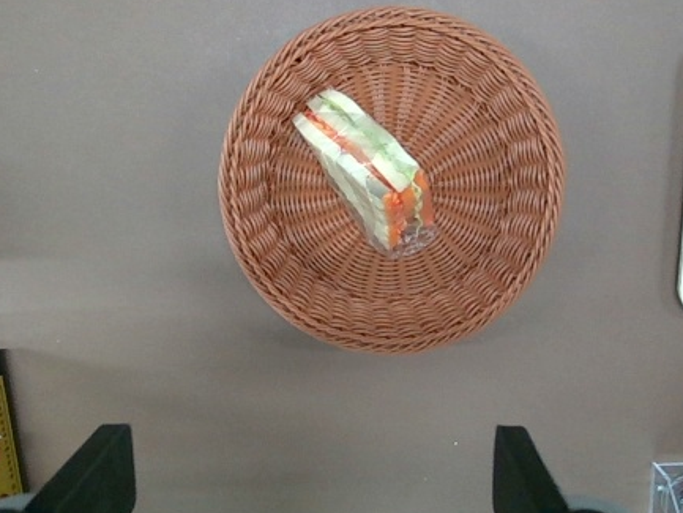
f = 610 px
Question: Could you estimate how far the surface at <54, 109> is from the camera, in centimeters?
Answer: 56.5 cm

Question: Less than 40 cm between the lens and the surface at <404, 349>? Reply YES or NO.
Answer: NO

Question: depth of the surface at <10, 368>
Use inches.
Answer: 24.5 in

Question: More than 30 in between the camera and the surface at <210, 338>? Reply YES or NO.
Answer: NO

